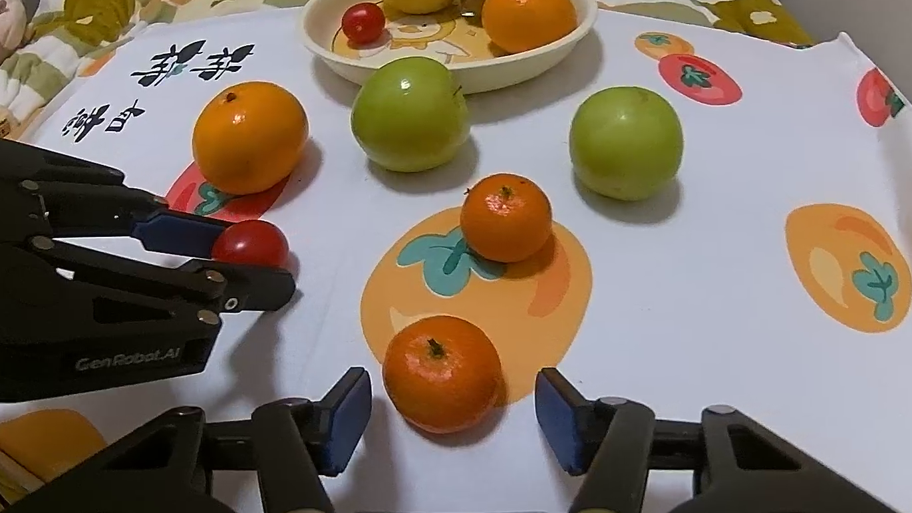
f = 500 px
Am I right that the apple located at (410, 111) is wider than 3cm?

yes

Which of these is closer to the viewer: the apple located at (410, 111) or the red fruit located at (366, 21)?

the apple

